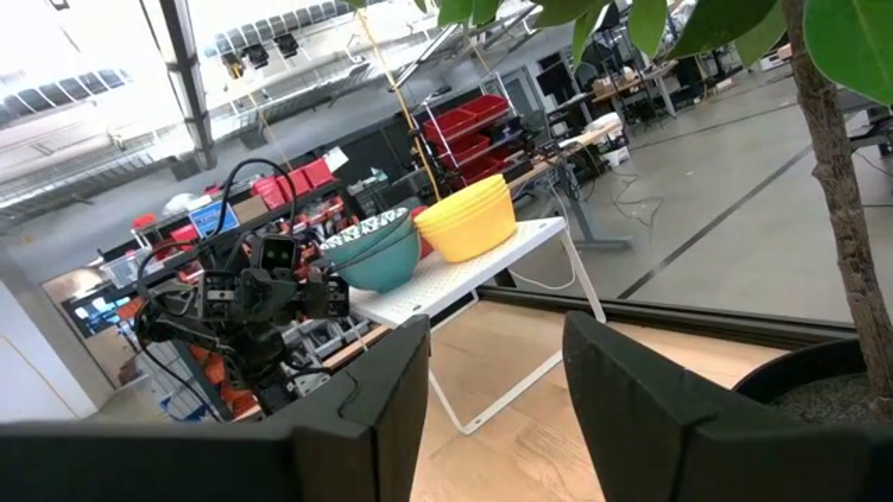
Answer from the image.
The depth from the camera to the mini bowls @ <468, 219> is 49 centimetres.
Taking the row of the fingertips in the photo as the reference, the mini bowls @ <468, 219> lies above it.
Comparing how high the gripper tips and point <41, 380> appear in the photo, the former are higher.
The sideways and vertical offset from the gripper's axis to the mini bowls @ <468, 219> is 1 centimetre right and 8 centimetres down.
